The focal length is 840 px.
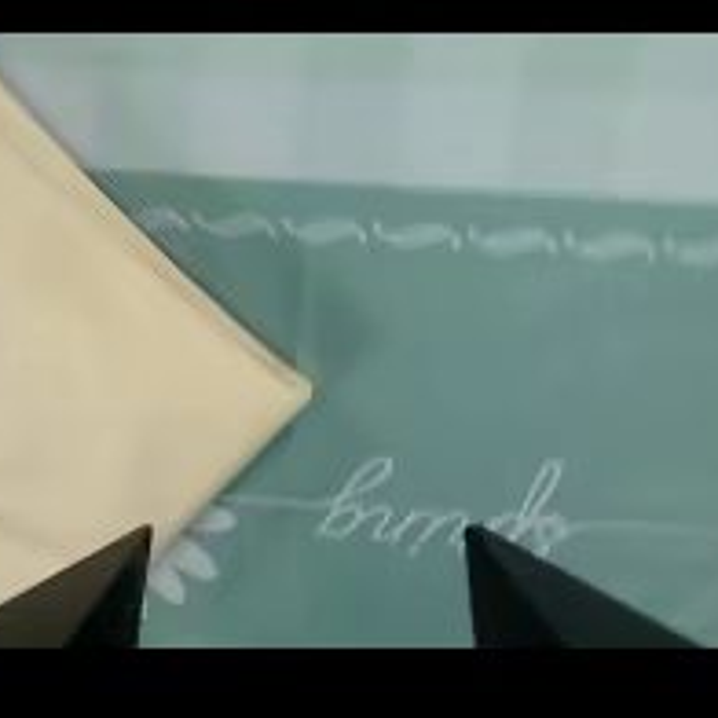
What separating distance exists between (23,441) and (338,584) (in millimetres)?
153

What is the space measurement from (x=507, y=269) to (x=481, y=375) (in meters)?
0.043

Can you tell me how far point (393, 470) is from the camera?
0.353 meters

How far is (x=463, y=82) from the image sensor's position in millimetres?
328

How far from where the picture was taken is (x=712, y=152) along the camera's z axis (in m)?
0.323

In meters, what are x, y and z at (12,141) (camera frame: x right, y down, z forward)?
(-0.142, -0.090, 0.341)

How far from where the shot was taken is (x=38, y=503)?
36.5cm

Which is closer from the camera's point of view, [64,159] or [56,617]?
[56,617]

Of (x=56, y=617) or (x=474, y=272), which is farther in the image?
(x=474, y=272)

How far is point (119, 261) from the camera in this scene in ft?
1.137

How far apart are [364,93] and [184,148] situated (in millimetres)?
75

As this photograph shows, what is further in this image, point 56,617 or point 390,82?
point 390,82

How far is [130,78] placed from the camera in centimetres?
33.8

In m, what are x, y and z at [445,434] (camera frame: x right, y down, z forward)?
(0.035, 0.031, 0.349)

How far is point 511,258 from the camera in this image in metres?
0.336

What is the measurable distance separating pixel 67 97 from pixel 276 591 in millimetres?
228

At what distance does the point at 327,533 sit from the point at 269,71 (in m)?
0.192

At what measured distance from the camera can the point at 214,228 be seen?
346mm

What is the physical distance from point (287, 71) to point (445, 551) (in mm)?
206

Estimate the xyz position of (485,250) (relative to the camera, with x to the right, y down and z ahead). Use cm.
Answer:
(4.9, -4.2, 33.6)

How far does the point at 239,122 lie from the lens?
1.108 ft
